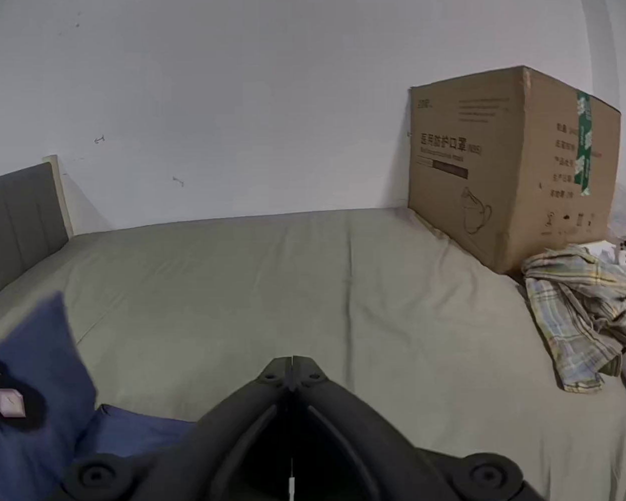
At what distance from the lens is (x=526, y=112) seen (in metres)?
0.463

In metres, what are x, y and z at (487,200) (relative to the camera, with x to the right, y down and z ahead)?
(0.460, -0.128, 0.652)

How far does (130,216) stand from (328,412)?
1237mm

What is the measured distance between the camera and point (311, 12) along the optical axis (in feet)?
2.622

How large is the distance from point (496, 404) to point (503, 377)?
56 mm

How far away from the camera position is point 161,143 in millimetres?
932

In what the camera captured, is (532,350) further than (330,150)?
No

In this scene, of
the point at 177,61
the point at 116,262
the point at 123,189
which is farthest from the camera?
the point at 123,189

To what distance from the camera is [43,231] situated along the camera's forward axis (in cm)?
77.9

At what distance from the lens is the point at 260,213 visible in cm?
109.9

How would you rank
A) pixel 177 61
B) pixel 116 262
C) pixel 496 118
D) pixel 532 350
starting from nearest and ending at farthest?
pixel 532 350
pixel 496 118
pixel 116 262
pixel 177 61

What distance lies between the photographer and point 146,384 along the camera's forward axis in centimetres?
33.7

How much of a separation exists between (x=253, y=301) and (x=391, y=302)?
0.269 metres

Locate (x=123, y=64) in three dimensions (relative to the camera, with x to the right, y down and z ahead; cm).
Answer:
(-72.1, -72.2, 77.2)

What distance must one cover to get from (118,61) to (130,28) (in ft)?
0.473

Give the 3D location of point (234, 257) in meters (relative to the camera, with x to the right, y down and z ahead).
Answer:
(-0.210, 0.019, 0.740)

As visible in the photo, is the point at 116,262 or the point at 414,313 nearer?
the point at 414,313

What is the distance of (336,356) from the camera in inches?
16.07

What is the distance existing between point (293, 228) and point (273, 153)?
31.1 centimetres

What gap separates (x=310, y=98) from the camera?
0.945 m

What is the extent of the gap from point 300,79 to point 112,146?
789mm

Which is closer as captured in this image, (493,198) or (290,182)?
(493,198)

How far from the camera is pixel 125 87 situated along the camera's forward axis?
32.04 inches
